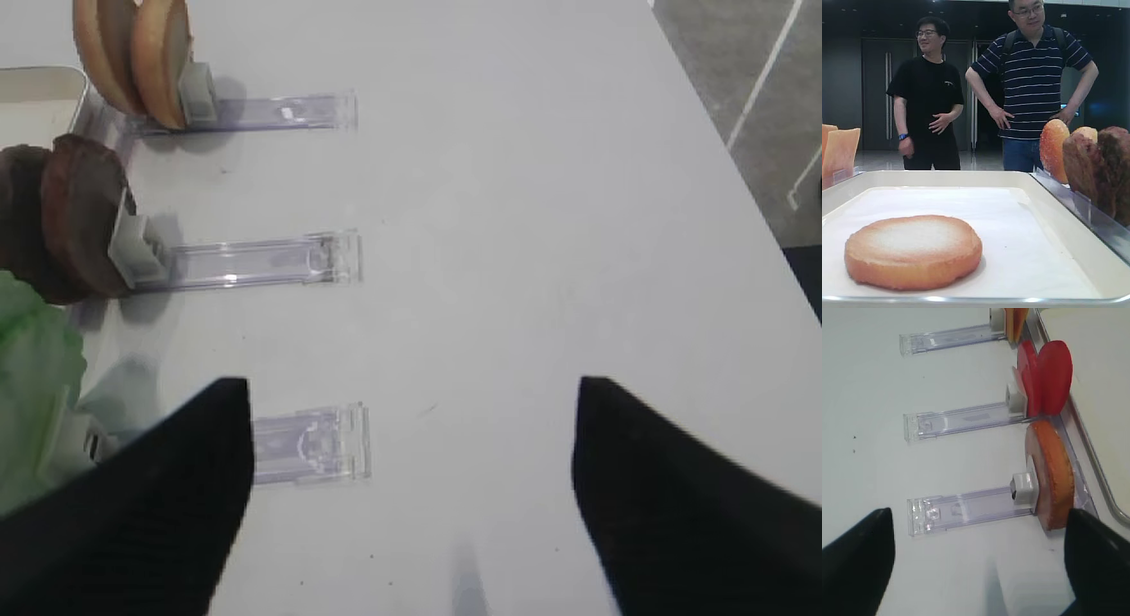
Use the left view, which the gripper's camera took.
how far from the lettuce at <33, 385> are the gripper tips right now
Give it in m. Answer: 0.184
